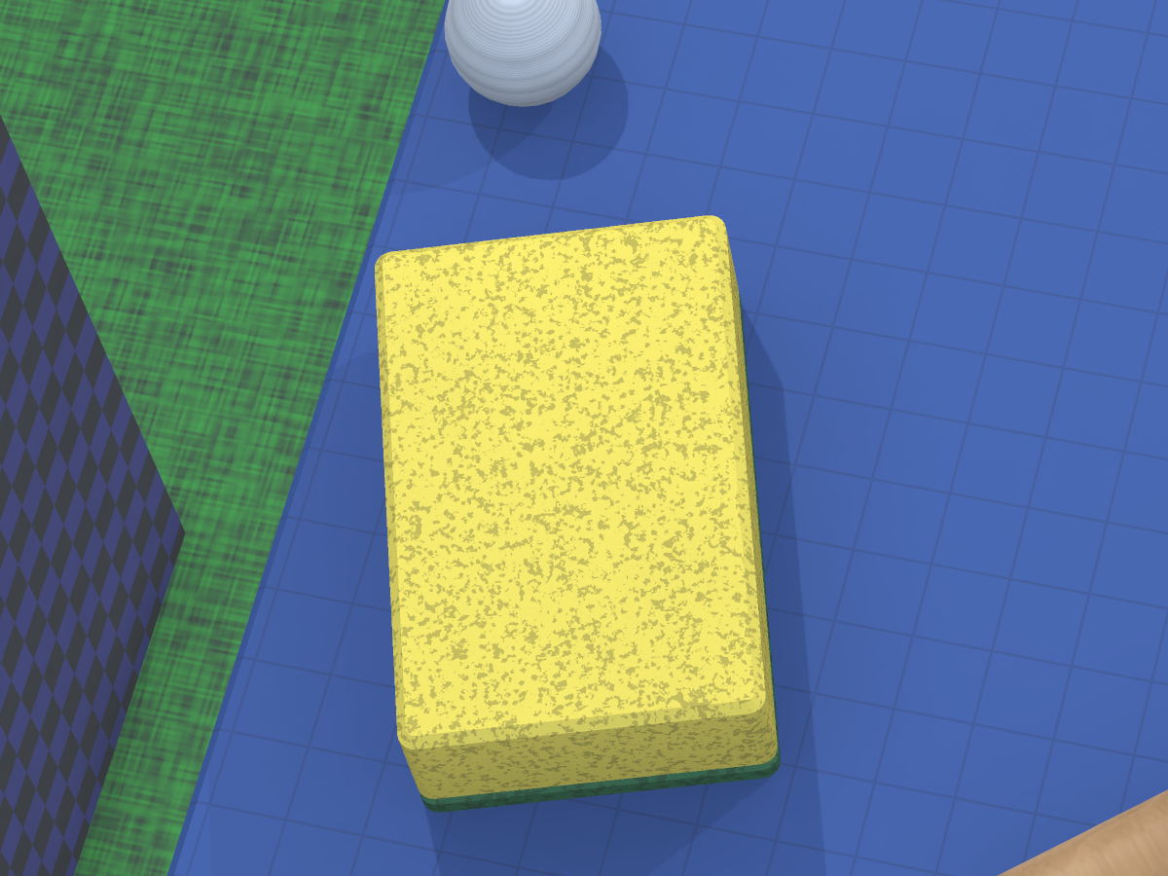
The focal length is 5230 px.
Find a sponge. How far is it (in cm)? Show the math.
Location: (573, 516)
Endpoints: (545, 234), (593, 795)
Size in pixels = sqrt((593 - 545)^2 + (795 - 234)^2) = 563 px
Physical size ≈ 11.5 cm
Depth = focal length * physical size / size in pixels = 5230 * 11.5 / 563 = 106.8 cm
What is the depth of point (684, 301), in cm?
105.4
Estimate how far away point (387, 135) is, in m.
1.839
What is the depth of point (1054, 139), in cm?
110.1
